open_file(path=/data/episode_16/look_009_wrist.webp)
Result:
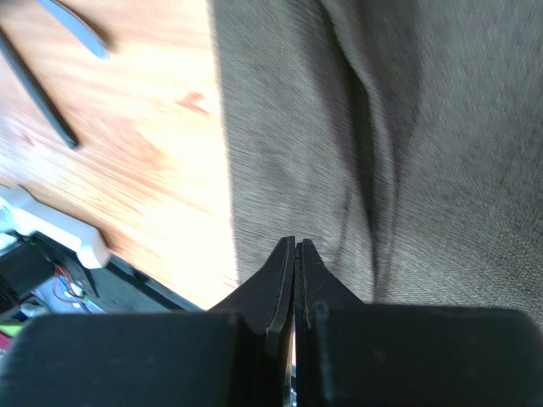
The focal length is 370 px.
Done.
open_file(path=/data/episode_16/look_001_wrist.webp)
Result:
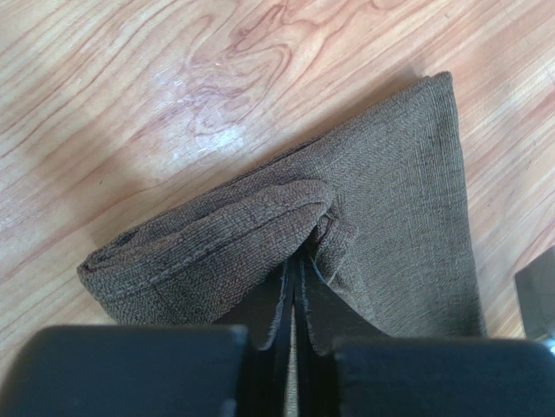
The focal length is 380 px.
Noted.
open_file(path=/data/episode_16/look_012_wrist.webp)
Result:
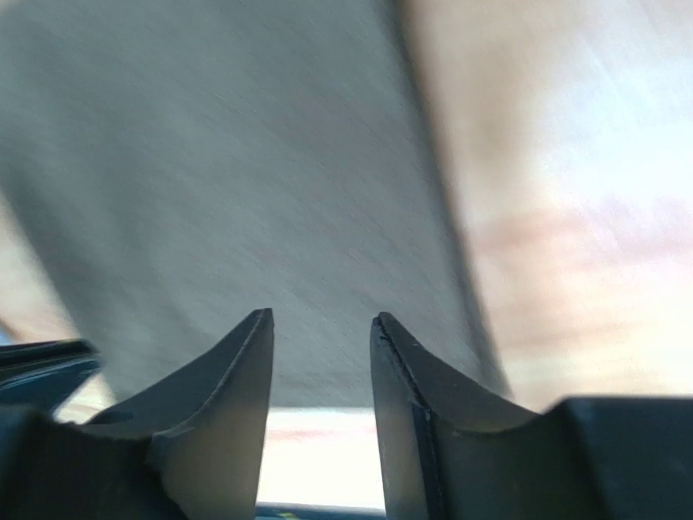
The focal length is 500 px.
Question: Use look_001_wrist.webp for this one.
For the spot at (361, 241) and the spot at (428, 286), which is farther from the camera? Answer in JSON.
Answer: {"estimate": "spot at (428, 286)"}

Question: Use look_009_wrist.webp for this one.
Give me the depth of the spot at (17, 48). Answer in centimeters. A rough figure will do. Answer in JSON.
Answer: {"estimate_cm": 28}

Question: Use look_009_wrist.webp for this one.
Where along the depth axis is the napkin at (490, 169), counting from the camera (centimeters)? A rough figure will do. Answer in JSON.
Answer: {"estimate_cm": 11}

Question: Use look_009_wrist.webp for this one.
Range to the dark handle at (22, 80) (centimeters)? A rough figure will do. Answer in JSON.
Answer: {"estimate_cm": 29}

